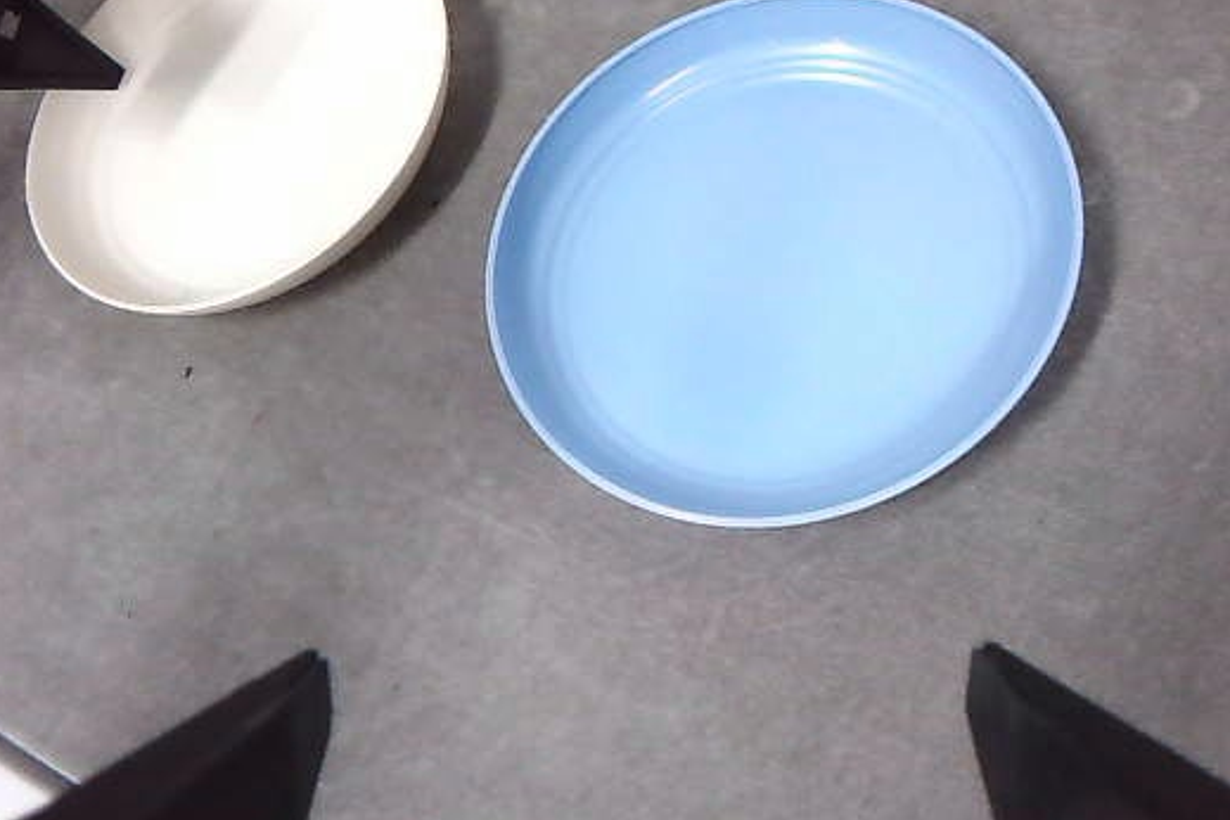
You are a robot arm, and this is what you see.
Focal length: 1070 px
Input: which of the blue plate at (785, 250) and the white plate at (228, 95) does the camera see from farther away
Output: the white plate
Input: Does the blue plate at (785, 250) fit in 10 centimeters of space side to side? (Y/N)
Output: N
